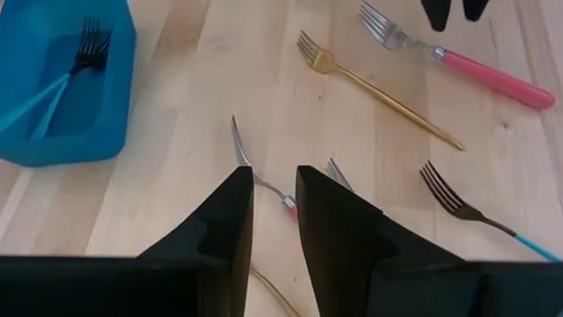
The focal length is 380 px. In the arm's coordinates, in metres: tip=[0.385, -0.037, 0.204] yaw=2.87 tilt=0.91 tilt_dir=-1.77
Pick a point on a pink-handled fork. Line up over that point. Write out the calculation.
Pink-handled fork: at (467, 59)
Where the gripper would land: (278, 284)
Offset right in the image ≈ 0.188 m
Offset up in the image ≈ 0.187 m
Image right, in the arm's axes = (cos(yaw), sin(yaw)) = (cos(2.87), sin(2.87)) = (-0.963, 0.268)
Image up, in the arm's axes = (-sin(yaw), cos(yaw)) = (-0.268, -0.963)
Move = offset right × image right + offset up × image up = 0.188 × (-0.963, 0.268) + 0.187 × (-0.268, -0.963) = (-0.231, -0.130) m
New position = tip + move = (0.385, -0.037) + (-0.231, -0.130) = (0.154, -0.167) m
Length of the move = √((-0.231)² + (-0.130)²) = 0.265 m
Lined up before moving (within 0.02 m)? 0.265 ≥ 0.02, so no
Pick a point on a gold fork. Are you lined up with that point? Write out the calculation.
Gold fork: at (373, 93)
Where the gripper would land: (278, 284)
Offset right in the image ≈ 0.100 m
Offset up in the image ≈ 0.166 m
Image right, in the arm's axes = (cos(yaw), sin(yaw)) = (cos(2.87), sin(2.87)) = (-0.963, 0.268)
Image up, in the arm's axes = (-sin(yaw), cos(yaw)) = (-0.268, -0.963)
Move = offset right × image right + offset up × image up = 0.100 × (-0.963, 0.268) + 0.166 × (-0.268, -0.963) = (-0.141, -0.133) m
New position = tip + move = (0.385, -0.037) + (-0.141, -0.133) = (0.244, -0.170) m
Length of the move = √((-0.141)² + (-0.133)²) = 0.194 m
Lined up (within 0.02 m)? 0.194 ≥ 0.02, so no
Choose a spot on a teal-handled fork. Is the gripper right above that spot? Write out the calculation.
Teal-handled fork: at (475, 214)
Where the gripper would land: (278, 284)
Offset right in the image ≈ 0.155 m
Offset up in the image ≈ 0.045 m
Image right, in the arm's axes = (cos(yaw), sin(yaw)) = (cos(2.87), sin(2.87)) = (-0.963, 0.268)
Image up, in the arm's axes = (-sin(yaw), cos(yaw)) = (-0.268, -0.963)
Move = offset right × image right + offset up × image up = 0.155 × (-0.963, 0.268) + 0.045 × (-0.268, -0.963) = (-0.161, -0.002) m
New position = tip + move = (0.385, -0.037) + (-0.161, -0.002) = (0.224, -0.039) m
Length of the move = √((-0.161)² + (-0.002)²) = 0.161 m
Lined up (within 0.02 m)? 0.161 ≥ 0.02, so no
